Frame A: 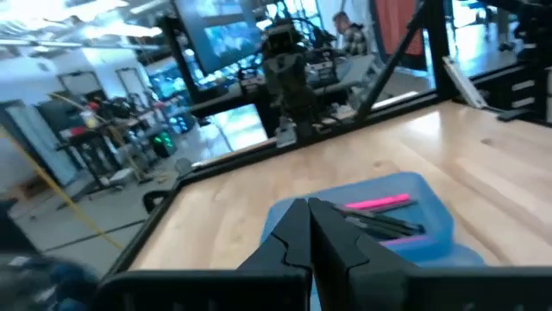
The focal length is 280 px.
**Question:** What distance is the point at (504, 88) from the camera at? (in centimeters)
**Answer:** 66.5 centimeters

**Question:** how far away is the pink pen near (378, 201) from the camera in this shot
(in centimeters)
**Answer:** 39.5 centimeters

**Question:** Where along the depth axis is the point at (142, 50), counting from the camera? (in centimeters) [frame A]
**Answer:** 480.4 centimeters

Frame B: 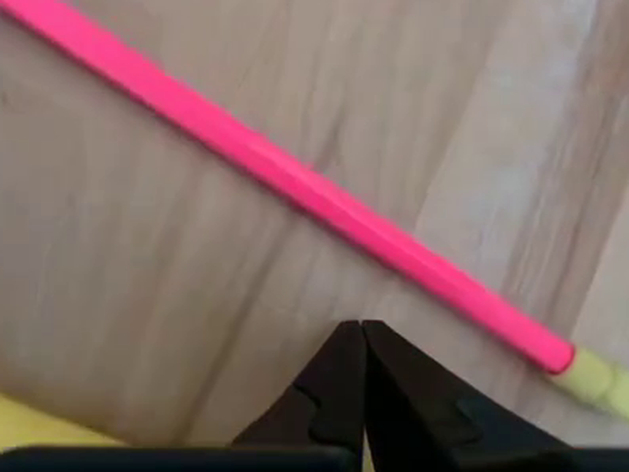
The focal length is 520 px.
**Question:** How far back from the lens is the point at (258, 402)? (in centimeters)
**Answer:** 9.8 centimeters

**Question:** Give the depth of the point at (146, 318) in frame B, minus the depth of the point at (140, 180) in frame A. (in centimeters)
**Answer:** -402.3 centimeters

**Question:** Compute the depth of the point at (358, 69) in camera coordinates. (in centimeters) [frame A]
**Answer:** 112.0 centimeters

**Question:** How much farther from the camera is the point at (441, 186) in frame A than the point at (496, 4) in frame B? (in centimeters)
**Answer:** 28.7 centimeters

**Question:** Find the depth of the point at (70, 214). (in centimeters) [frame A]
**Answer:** 372.4 centimeters

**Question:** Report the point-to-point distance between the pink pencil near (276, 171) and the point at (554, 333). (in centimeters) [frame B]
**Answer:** 6.9 centimeters

